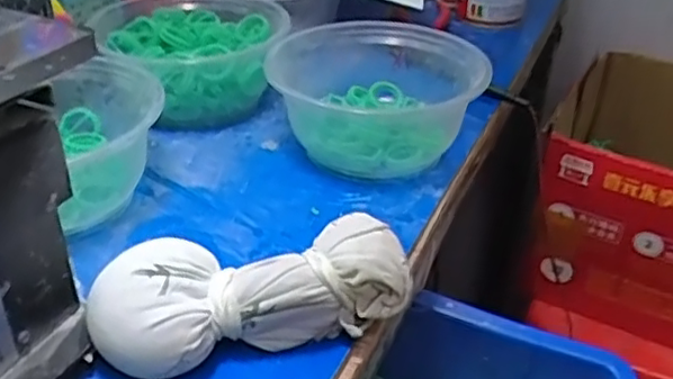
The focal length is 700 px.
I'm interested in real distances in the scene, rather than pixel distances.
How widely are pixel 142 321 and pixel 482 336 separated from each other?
224 millimetres

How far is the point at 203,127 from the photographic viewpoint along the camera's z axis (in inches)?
18.66

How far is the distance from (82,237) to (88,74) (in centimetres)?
11.1

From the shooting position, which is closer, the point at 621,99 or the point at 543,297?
the point at 543,297

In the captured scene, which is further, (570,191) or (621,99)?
(621,99)

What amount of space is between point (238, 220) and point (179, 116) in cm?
11.2

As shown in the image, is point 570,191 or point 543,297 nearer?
point 570,191

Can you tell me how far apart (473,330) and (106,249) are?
0.713 feet

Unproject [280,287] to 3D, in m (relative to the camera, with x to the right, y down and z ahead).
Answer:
(-0.023, 0.041, 0.294)

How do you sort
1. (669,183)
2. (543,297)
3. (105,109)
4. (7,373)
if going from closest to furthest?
(7,373) → (105,109) → (669,183) → (543,297)

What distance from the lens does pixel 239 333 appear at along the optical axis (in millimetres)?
301

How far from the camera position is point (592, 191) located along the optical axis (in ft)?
2.152

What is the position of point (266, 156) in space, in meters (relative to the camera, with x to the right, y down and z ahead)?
(-0.045, -0.021, 0.453)

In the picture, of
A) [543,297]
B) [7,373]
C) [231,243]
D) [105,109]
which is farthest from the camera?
[543,297]

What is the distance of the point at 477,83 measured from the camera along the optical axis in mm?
415

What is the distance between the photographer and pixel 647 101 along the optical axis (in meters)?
0.850

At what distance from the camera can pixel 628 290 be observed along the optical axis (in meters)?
0.689

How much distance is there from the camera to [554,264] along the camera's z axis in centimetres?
71.9

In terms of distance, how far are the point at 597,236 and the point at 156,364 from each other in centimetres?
51.0

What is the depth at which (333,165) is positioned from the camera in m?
0.429

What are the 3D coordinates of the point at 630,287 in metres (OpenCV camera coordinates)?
(0.287, 0.095, 0.686)

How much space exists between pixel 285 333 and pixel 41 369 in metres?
0.099

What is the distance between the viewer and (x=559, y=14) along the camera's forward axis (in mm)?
796
